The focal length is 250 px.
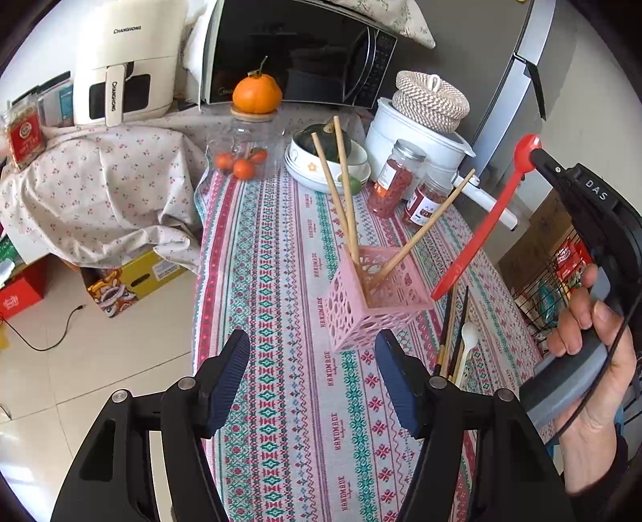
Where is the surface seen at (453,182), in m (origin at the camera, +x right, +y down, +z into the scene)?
(0.325, -0.205, 0.481)

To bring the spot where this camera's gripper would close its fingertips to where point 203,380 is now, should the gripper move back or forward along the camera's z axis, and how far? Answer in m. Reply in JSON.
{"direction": "back", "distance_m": 0.055}

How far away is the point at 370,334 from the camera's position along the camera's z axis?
0.245m

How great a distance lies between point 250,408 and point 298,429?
0.052 meters

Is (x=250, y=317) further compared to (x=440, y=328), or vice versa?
(x=440, y=328)

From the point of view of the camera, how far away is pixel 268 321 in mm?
272

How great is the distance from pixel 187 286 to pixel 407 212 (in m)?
0.565

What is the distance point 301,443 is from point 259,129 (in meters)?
0.452

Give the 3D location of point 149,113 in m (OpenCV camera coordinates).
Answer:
(-0.322, -0.310, 0.327)

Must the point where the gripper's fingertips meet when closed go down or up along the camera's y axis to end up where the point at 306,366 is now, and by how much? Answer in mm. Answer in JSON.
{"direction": "down", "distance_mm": 67}

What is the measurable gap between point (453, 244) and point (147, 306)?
754 mm

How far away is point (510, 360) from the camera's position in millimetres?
306

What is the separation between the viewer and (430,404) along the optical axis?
0.069 metres

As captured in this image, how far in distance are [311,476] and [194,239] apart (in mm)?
522

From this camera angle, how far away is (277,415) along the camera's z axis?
20.9cm

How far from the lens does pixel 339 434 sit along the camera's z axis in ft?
0.684

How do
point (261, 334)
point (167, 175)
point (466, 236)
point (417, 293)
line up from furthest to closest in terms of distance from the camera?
point (466, 236) > point (167, 175) > point (261, 334) > point (417, 293)

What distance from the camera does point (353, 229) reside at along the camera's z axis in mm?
210

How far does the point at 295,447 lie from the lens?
0.192m

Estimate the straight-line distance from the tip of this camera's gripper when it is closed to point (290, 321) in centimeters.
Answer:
15.3

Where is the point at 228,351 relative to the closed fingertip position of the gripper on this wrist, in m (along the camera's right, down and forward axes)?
(-0.035, -0.001, -0.036)

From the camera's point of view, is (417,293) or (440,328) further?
(440,328)

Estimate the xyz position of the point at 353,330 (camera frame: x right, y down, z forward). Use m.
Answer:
(0.037, 0.055, 0.222)

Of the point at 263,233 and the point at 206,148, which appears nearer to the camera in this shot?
the point at 263,233

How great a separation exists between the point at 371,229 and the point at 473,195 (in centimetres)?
29.3

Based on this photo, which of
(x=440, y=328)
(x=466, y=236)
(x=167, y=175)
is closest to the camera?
(x=440, y=328)

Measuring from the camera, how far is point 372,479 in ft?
0.588
